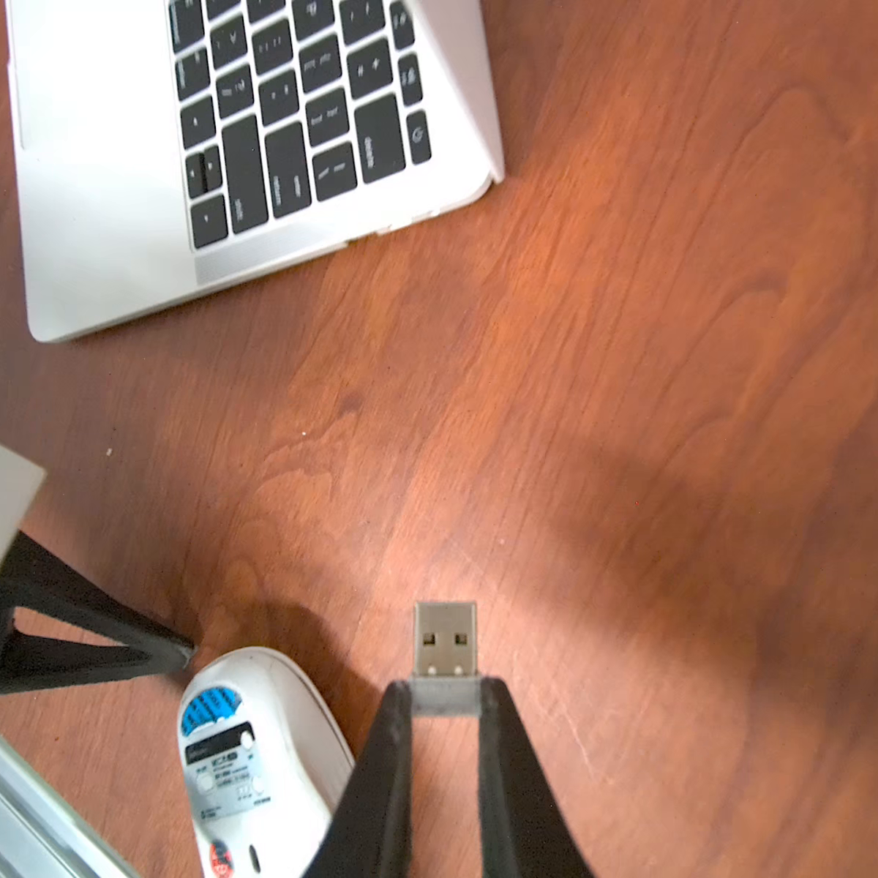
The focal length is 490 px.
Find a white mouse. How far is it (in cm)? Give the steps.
Pixel: (267, 757)
Edges: (185, 779), (349, 748)
Size in the image = sqrt((349 - 185)^2 + (779 - 748)^2) = 167 px
Real size ≈ 5.4 cm
Depth = focal length * real size / size in the image = 490 * 5.4 / 167 = 15.8 cm
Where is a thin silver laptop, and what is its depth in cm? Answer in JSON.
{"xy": [233, 135], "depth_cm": 19.3}
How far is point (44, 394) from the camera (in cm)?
23.2
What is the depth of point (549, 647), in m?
0.16
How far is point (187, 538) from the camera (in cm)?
20.3
